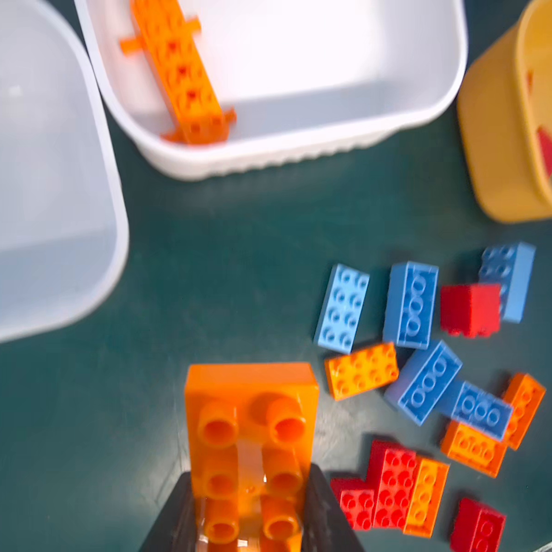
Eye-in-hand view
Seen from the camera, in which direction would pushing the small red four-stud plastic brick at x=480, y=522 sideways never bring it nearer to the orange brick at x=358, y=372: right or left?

Right

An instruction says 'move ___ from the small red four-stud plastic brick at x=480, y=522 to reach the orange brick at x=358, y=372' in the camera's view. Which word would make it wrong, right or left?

Right

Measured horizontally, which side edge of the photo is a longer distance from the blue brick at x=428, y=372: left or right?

Left

